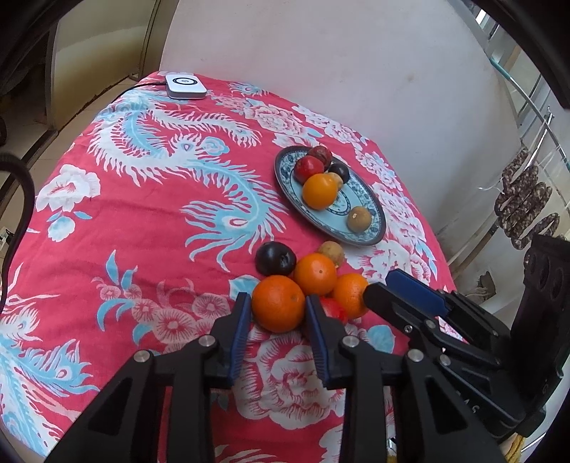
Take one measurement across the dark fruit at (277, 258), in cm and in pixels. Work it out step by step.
Actual span ≈ 2.7 cm
Endpoints: (254, 258), (296, 258)
Span in pixels = 296 - 254 = 42 px
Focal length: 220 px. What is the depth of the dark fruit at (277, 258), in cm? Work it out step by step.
Depth = focal length · actual span / span in pixels = 220 · 2.7 / 42 = 14.1 cm
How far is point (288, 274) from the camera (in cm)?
14.2
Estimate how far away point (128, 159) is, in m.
0.155
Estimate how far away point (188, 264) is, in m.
0.132
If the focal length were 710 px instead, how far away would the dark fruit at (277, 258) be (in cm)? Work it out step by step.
Depth = focal length · actual span / span in pixels = 710 · 2.7 / 42 = 45.6 cm
